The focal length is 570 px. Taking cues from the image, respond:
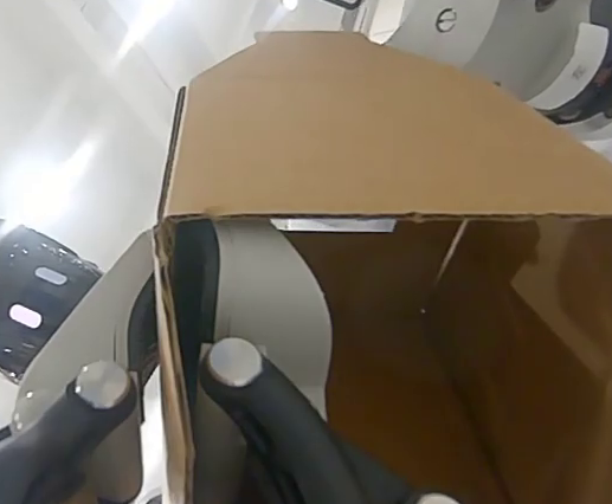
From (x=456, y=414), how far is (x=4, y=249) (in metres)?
0.606

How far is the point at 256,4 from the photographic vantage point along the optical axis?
17.038 ft

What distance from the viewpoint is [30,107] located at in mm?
3767

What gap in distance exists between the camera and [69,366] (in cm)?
9.0

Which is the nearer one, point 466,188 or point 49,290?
point 466,188

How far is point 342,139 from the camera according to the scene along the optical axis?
11.3 centimetres

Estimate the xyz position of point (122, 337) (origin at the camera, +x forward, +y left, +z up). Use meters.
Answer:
(0.095, 0.030, -0.015)

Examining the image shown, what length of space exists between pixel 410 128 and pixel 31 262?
626mm

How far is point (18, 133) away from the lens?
3730 millimetres

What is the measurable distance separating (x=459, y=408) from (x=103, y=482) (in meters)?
0.130

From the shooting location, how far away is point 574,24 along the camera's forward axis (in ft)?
0.738

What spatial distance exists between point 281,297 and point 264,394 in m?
0.018

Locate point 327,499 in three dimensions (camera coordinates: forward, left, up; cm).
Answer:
(7.2, -0.3, -3.0)

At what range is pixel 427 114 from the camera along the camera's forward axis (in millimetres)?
127

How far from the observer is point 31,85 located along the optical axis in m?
3.747

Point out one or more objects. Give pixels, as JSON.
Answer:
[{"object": "carton", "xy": [503, 338]}]
